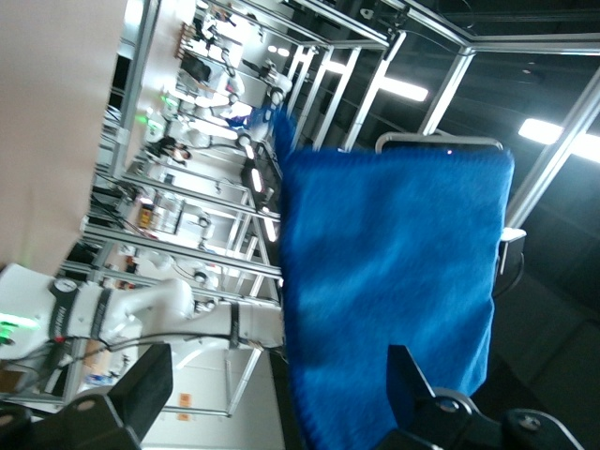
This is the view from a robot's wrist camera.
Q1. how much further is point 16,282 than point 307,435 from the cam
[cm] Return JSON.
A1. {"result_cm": 56.5}

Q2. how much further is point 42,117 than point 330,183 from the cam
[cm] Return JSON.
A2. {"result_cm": 57.0}

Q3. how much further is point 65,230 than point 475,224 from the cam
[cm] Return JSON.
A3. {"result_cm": 92.0}

